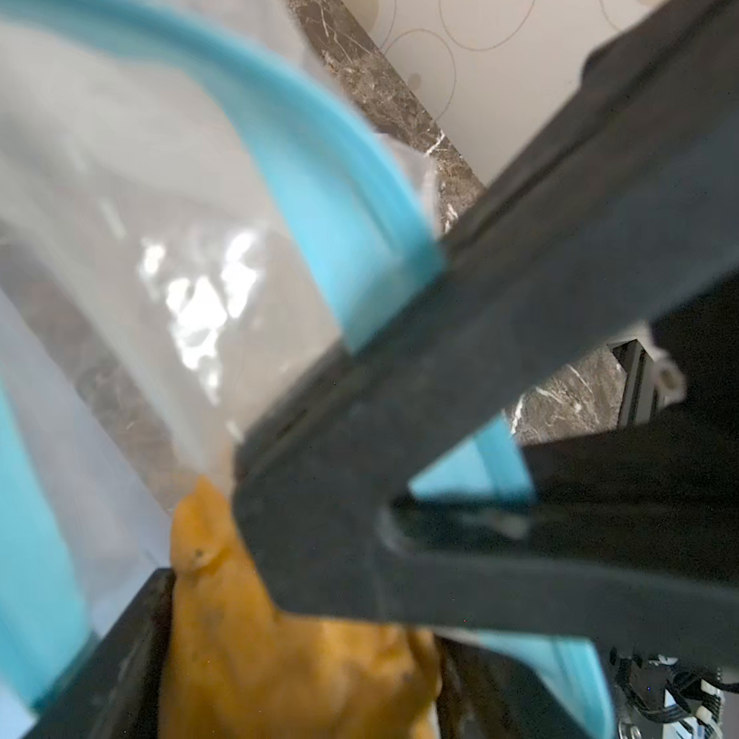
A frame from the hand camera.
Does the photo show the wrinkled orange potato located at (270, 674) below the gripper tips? yes
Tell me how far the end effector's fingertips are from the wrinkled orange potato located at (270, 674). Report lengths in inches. 1 in
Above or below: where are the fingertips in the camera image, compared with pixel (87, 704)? above
